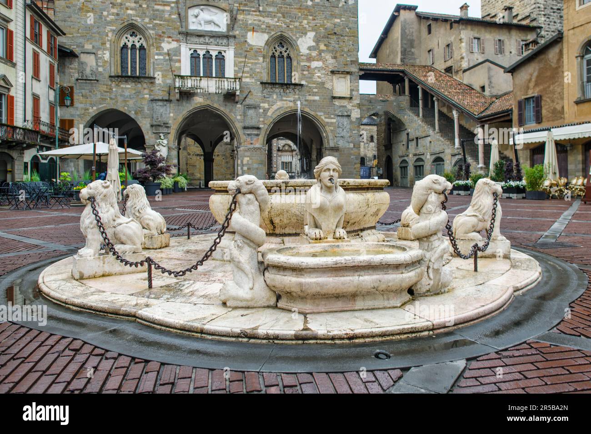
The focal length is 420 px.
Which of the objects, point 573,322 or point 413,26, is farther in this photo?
point 413,26

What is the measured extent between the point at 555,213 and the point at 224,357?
12830mm

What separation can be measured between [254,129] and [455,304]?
81.7 feet

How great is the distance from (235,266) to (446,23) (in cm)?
3833

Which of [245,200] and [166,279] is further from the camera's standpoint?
[166,279]

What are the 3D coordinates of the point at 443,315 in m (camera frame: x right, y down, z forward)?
(1.15, 0.77, 3.27)

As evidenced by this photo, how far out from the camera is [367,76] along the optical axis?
3475 cm

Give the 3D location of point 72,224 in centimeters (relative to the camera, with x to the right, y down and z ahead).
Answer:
(-587, 19, 1105)

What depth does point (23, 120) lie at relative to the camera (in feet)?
75.5

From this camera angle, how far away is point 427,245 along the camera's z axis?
4102 millimetres

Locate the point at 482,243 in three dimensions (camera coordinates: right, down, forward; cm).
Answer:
(262, 37, 587)

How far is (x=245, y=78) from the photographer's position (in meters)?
27.0

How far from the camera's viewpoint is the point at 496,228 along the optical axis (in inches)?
226

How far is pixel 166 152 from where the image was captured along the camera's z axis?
26.1m

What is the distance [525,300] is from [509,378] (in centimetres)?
185

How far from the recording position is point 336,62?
28219mm

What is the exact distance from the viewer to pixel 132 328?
3289 mm

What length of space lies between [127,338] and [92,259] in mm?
2065

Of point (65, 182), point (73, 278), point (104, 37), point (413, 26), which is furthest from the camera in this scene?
point (413, 26)

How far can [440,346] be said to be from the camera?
113 inches

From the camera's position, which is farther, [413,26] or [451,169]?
[413,26]

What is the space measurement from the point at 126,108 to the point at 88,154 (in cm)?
934
